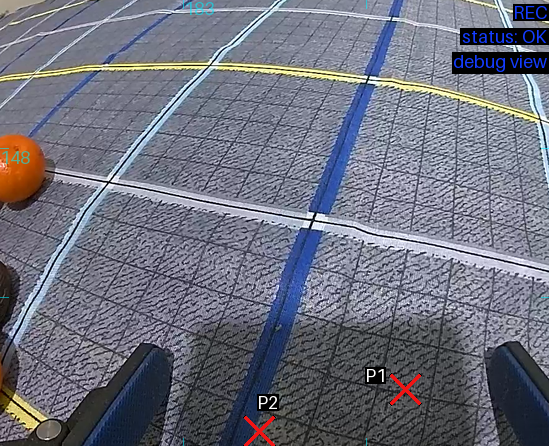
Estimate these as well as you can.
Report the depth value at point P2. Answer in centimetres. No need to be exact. 10cm.
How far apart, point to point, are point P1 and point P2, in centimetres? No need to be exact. 5cm.
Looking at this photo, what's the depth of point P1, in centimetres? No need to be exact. 10cm.
